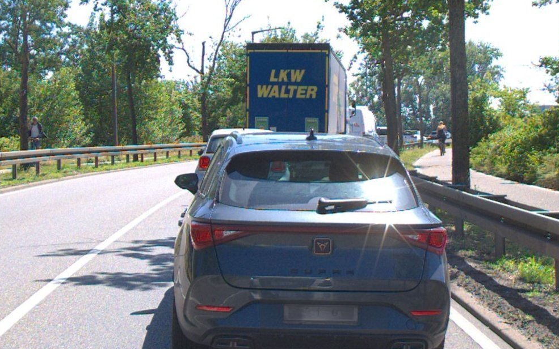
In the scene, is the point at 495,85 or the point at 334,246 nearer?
the point at 334,246

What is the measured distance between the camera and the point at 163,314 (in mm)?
7531

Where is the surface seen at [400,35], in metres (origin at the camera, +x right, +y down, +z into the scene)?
(3.53, -3.86, 26.71)

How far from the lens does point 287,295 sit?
4.85 m

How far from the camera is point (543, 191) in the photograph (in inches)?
758

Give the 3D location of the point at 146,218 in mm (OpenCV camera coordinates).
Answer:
(-2188, 690, 15089)

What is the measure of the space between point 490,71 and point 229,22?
64.8 ft

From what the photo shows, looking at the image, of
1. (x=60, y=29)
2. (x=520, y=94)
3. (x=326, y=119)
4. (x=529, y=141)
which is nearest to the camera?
(x=529, y=141)

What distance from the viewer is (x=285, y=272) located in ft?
16.0

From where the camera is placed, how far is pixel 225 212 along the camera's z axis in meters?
5.10

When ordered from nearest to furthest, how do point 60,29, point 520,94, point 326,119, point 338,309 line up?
point 338,309 → point 326,119 → point 520,94 → point 60,29

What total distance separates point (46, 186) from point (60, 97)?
2678 centimetres

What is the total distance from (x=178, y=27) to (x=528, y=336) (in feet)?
141

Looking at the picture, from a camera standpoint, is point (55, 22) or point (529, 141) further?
point (55, 22)

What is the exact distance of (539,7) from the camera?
24594mm

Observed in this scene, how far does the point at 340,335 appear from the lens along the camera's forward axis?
4880 mm

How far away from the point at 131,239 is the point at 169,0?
93.5ft

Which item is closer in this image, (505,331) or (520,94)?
(505,331)

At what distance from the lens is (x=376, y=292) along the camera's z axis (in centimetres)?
495

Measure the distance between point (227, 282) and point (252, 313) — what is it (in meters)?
0.31

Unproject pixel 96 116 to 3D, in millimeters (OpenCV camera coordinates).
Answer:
(-11026, -3285, 54552)

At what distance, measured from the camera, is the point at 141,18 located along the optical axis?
37.7 meters

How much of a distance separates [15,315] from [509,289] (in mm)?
4115
